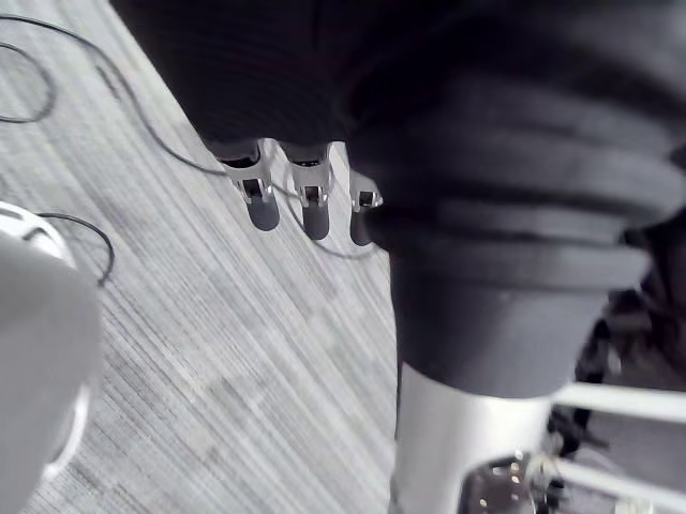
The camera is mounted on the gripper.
the point at column 312, row 417 → the point at column 202, row 458 length (mm) = 216
closer one (the point at column 312, row 417, the point at column 301, row 139) = point at column 301, row 139
the point at column 547, row 86 / the point at column 348, row 248 distance (mm) = 726
